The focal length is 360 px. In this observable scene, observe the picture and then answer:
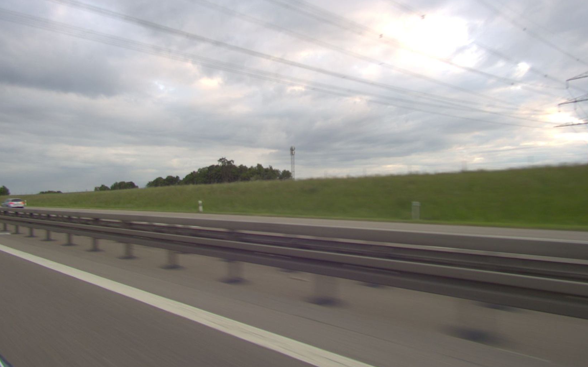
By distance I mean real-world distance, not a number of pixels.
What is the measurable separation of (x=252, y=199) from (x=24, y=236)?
21.3 m

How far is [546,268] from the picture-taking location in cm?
518

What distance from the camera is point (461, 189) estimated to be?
83.9 feet

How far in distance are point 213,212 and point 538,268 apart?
100ft

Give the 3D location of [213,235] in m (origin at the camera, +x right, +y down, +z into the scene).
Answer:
(-2.25, 1.41, 9.98)

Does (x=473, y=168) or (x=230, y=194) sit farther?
(x=230, y=194)

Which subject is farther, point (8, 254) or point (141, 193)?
point (141, 193)

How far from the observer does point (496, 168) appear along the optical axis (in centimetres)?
3120

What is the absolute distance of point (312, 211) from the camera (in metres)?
27.7

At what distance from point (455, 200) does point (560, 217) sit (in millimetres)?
5731

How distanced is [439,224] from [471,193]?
756 cm

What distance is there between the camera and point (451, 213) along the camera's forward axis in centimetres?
2161

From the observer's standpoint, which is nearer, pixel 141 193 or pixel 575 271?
pixel 575 271

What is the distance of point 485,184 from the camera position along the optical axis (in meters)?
25.6

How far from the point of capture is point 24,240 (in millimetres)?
13172

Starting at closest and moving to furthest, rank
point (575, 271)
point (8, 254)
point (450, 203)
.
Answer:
point (575, 271) → point (8, 254) → point (450, 203)

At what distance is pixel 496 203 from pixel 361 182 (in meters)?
14.2

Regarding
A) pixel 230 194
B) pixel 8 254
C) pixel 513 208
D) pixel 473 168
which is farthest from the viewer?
pixel 230 194

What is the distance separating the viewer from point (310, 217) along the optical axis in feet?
82.8

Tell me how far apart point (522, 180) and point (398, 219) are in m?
9.07

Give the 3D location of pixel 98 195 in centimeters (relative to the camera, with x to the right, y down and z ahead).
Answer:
(-3494, 206, 6337)

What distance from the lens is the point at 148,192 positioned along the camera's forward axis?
54717 millimetres

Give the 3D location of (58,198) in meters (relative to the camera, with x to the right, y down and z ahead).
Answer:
(-49.27, 3.06, 73.85)
